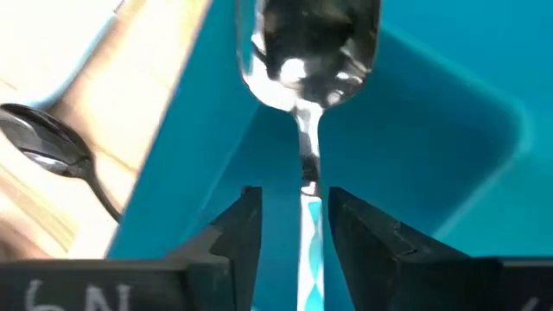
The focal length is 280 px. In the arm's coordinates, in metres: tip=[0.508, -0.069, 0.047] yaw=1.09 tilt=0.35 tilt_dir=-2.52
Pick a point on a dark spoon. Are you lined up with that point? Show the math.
Dark spoon: pixel (52, 148)
Going straight down, the gripper lands at: (301, 202)
Gap right in the picture: about -0.140 m
Gap up in the picture: about 0.013 m
Picture right, in the arm's axes = (cos(yaw), sin(yaw)) = (cos(1.09), sin(1.09)) = (0.462, 0.887)
Picture up, in the arm's axes = (-sin(yaw), cos(yaw)) = (-0.887, 0.462)
Move = gap right * picture right + gap up * picture up = -0.140 * (0.462, 0.887) + 0.013 * (-0.887, 0.462) = (-0.076, -0.118) m
Target = tip + move = (0.508, -0.069) + (-0.076, -0.118) = (0.432, -0.187) m
Length of the move = sqrt((-0.076)^2 + (-0.118)^2) = 0.140 m
Lined up (within 0.02 m)? 0.140 >= 0.02, so no
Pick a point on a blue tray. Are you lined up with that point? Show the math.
Blue tray: pixel (449, 130)
Going straight down, the gripper lands at: (301, 202)
Gap right in the picture: about 0.056 m
Gap up in the picture: about 0.026 m
Picture right, in the arm's axes = (cos(yaw), sin(yaw)) = (cos(1.09), sin(1.09)) = (0.462, 0.887)
Picture up, in the arm's axes = (-sin(yaw), cos(yaw)) = (-0.887, 0.462)
Move = gap right * picture right + gap up * picture up = 0.056 * (0.462, 0.887) + 0.026 * (-0.887, 0.462) = (0.003, 0.062) m
Target = tip + move = (0.508, -0.069) + (0.003, 0.062) = (0.511, -0.007) m
Length of the move = sqrt(0.003^2 + 0.062^2) = 0.062 m
Lined up (within 0.02 m)? 0.062 >= 0.02, so no
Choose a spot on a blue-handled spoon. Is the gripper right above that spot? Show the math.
Blue-handled spoon: pixel (308, 86)
Going straight down, the gripper lands at: (301, 202)
Gap right in the picture: about 0.004 m
Gap up in the picture: about 0.044 m
Picture right, in the arm's axes = (cos(yaw), sin(yaw)) = (cos(1.09), sin(1.09)) = (0.462, 0.887)
Picture up, in the arm's axes = (-sin(yaw), cos(yaw)) = (-0.887, 0.462)
Move = gap right * picture right + gap up * picture up = 0.004 * (0.462, 0.887) + 0.044 * (-0.887, 0.462) = (-0.037, 0.024) m
Target = tip + move = (0.508, -0.069) + (-0.037, 0.024) = (0.471, -0.045) m
Length of the move = sqrt((-0.037)^2 + 0.024^2) = 0.044 m
Lined up (within 0.02 m)? 0.044 >= 0.02, so no
